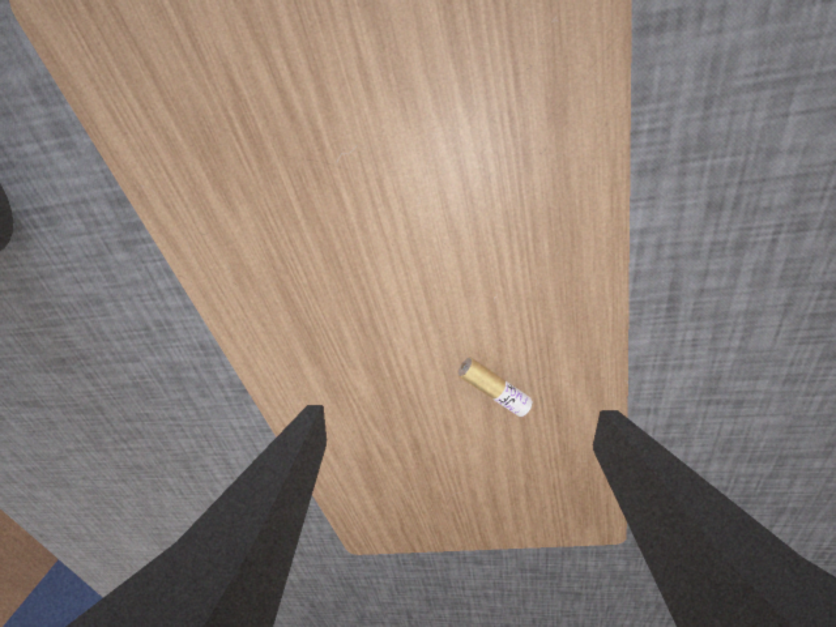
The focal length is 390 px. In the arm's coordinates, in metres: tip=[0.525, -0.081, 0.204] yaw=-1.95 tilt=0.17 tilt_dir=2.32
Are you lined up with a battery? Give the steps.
Battery: pixel (494, 387)
Spot straight below the gripper: (461, 251)
Error right in the image ≈ 0.025 m
Error up in the image ≈ -0.082 m
Image right, in the arm's axes = (cos(yaw), sin(yaw)) = (cos(-1.95), sin(-1.95)) = (-0.370, -0.929)
Image up, in the arm's axes = (-sin(yaw), cos(yaw)) = (0.929, -0.370)
Move = error right · image right + error up · image up = 0.025 · (-0.370, -0.929) + (-0.082) · (0.929, -0.370) = (-0.085, 0.007) m
Target = tip + move = (0.525, -0.081) + (-0.085, 0.007) = (0.440, -0.074) m
Length of the move = √((-0.085)² + 0.007²) = 0.085 m
Lined up (within 0.02 m)? 0.085 ≥ 0.02, so no
